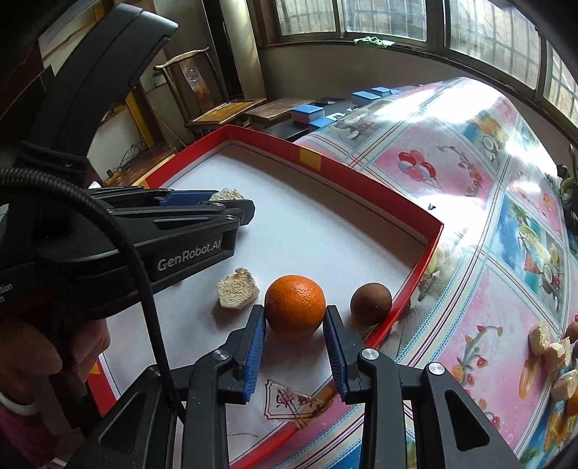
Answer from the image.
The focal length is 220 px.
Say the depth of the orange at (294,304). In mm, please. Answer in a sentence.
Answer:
The image puts the orange at (294,304) at a depth of 106 millimetres.
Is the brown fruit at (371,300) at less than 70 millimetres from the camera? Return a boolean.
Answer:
false
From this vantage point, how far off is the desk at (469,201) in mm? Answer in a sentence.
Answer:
The image puts the desk at (469,201) at a depth of 177 millimetres.
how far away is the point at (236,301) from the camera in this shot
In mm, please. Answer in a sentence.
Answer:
The distance between the lens and the point at (236,301) is 128 millimetres.
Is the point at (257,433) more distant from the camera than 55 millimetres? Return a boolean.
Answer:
true
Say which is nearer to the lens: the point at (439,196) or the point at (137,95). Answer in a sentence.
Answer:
For the point at (439,196) versus the point at (137,95), closer to the camera is the point at (439,196).
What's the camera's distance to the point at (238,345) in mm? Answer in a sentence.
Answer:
From the lens, the point at (238,345) is about 84 millimetres away.
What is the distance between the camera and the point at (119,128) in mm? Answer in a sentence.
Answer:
The point at (119,128) appears at a camera distance of 1160 millimetres.
